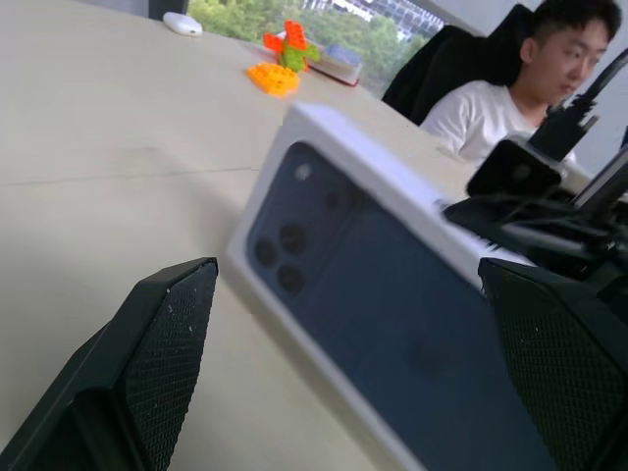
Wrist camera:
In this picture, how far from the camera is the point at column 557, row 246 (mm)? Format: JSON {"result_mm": 148}
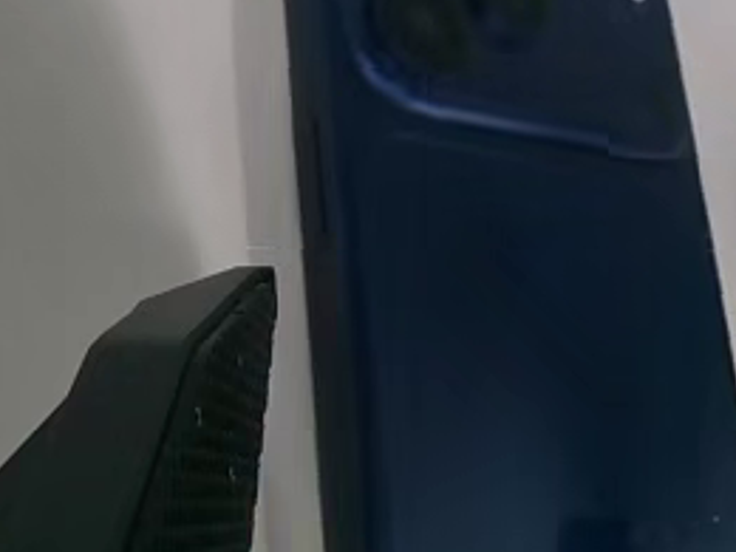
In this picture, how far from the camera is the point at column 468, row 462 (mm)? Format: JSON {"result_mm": 137}
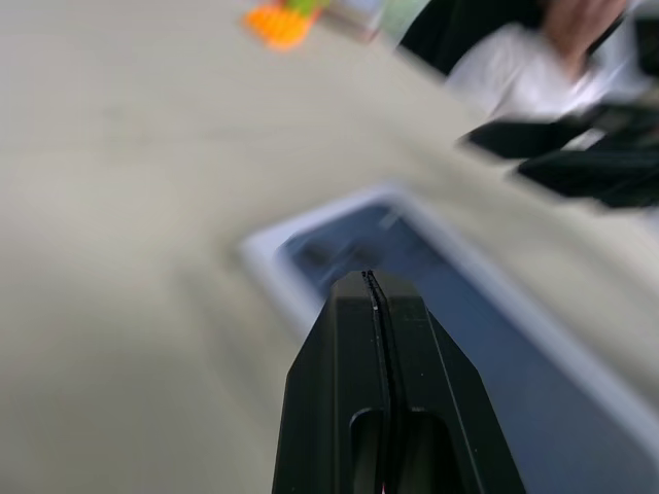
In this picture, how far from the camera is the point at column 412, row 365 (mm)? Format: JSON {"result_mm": 63}
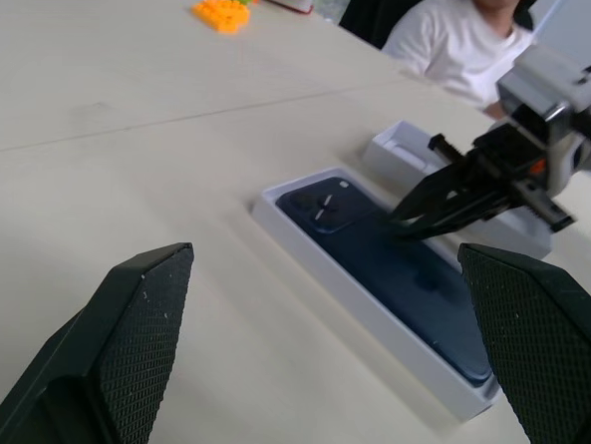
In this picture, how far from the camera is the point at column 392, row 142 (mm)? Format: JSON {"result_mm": 410}
